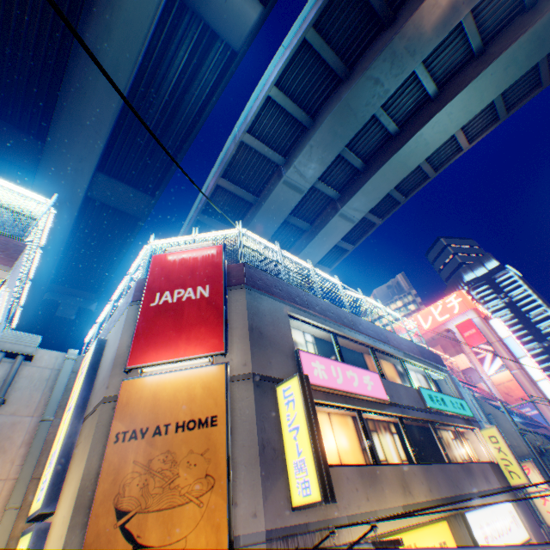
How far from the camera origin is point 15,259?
7500 millimetres

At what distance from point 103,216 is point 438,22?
24835mm

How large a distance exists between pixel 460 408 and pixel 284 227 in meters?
17.1

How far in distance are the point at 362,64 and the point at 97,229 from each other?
22.6 m

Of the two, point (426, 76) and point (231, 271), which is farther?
point (426, 76)

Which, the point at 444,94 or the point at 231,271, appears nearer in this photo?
the point at 231,271

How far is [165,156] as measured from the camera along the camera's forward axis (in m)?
19.5

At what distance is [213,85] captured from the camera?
55.4ft

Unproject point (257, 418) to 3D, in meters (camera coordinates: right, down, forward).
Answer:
(-0.41, 3.31, 6.33)

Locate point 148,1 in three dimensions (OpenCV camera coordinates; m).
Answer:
(-5.83, -12.58, 12.64)

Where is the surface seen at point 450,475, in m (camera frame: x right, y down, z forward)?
(6.64, 7.58, 10.39)

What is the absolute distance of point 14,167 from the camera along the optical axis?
1847 centimetres

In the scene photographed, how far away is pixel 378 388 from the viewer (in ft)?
34.1

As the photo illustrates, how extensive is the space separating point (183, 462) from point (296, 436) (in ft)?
7.95

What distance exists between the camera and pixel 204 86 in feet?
55.2

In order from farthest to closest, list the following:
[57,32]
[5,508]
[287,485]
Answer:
[57,32]
[5,508]
[287,485]

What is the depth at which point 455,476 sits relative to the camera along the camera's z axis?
10.6 metres

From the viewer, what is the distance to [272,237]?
960 inches

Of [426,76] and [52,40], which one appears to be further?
[426,76]

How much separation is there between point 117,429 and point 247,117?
59.4 feet

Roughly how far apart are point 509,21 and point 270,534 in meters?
25.2

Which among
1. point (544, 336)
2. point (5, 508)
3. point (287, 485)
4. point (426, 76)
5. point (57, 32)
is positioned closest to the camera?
point (287, 485)

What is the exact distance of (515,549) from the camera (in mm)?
2254
